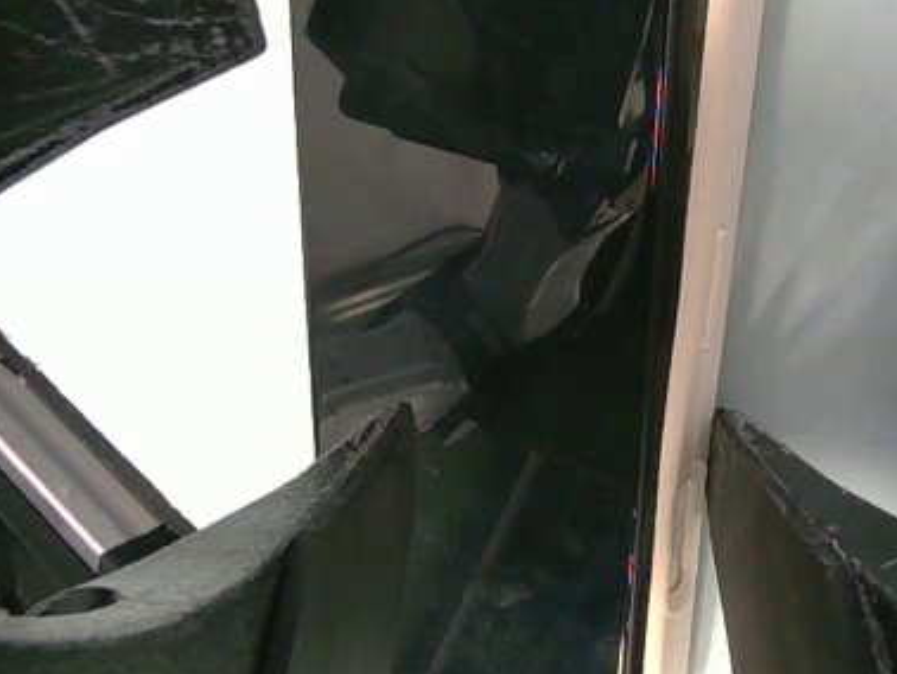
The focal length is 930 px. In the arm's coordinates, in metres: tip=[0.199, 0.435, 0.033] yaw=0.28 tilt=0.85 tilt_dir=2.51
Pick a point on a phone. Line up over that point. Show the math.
Phone: pixel (527, 27)
Spot straight below the gripper: (560, 428)
Error right in the picture ≈ -0.001 m
Error up in the picture ≈ 0.062 m
Picture right, in the arm's axes = (cos(yaw), sin(yaw)) = (cos(0.28), sin(0.28)) = (0.961, 0.276)
Picture up, in the arm's axes = (-sin(yaw), cos(yaw)) = (-0.276, 0.961)
Move = error right * picture right + error up * picture up = -0.001 * (0.961, 0.276) + 0.062 * (-0.276, 0.961) = (-0.018, 0.059) m
Goal = tip + move = (0.199, 0.435) + (-0.018, 0.059) = (0.181, 0.494) m
Distance to move = sqrt((-0.018)^2 + 0.059^2) = 0.062 m
Already lined up (within 0.02 m)? 0.062 >= 0.02, so no
